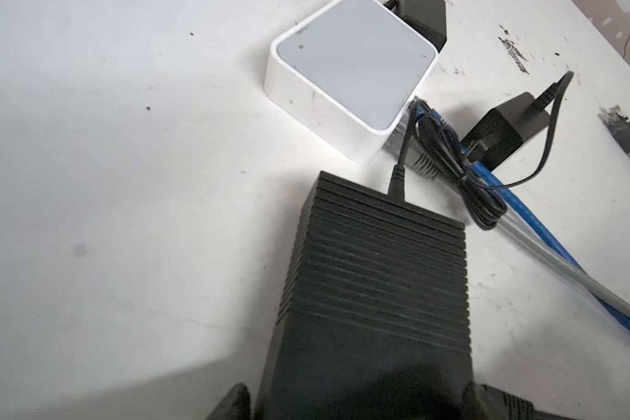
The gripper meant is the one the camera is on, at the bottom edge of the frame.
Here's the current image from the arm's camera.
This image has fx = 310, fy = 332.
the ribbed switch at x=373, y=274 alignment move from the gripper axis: 1 cm right / 3 cm up.
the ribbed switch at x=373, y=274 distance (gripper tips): 4 cm.
